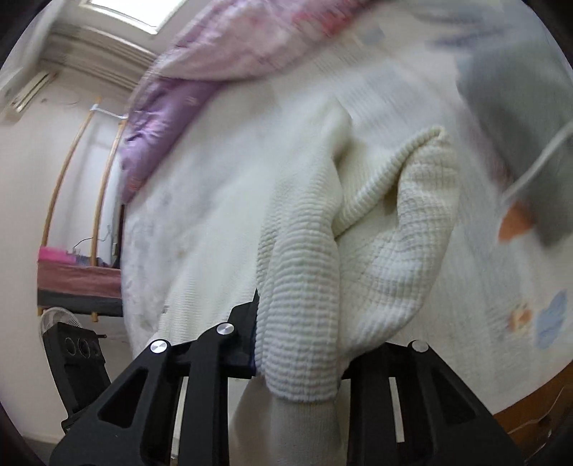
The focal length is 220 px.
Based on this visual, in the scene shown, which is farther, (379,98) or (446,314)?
(379,98)

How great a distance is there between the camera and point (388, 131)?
28.3 centimetres

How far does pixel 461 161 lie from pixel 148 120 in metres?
1.143

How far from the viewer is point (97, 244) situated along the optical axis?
125.5 centimetres

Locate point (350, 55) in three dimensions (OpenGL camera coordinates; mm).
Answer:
(136, 378, -340)

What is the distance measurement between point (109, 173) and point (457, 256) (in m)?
2.303

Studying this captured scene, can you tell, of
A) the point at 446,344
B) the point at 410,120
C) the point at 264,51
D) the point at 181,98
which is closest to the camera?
the point at 446,344

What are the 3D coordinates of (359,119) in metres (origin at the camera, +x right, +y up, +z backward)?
(0.120, 0.187, -0.311)

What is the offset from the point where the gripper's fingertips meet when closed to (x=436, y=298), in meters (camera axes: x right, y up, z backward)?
(0.186, -0.045, -0.089)

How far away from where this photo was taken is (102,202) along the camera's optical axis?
1.343 metres

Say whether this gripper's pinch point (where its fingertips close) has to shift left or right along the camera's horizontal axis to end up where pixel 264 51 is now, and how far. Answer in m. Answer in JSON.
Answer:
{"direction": "left", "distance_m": 0.053}

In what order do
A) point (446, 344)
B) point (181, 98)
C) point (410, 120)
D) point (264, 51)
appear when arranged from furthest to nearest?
1. point (181, 98)
2. point (264, 51)
3. point (410, 120)
4. point (446, 344)

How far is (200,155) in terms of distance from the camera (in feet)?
1.856

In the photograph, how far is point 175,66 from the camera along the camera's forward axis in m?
0.520

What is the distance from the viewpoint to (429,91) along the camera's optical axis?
24.5cm

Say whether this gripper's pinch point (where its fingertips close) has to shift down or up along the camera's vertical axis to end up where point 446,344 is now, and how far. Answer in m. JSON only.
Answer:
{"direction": "down", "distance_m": 0.103}

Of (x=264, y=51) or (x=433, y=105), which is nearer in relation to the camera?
(x=433, y=105)

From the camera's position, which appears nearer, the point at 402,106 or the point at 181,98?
the point at 402,106

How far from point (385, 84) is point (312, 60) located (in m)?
0.206

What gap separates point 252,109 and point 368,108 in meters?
0.290

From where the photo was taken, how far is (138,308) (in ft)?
2.226

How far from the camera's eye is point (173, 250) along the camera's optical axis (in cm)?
55.6

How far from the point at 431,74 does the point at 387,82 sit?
0.089m

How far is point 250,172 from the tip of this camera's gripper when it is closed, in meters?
0.348

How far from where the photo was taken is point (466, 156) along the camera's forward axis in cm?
21.4

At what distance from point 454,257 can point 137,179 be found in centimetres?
108.8

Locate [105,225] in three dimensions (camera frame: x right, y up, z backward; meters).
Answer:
(-1.523, 0.070, -1.396)
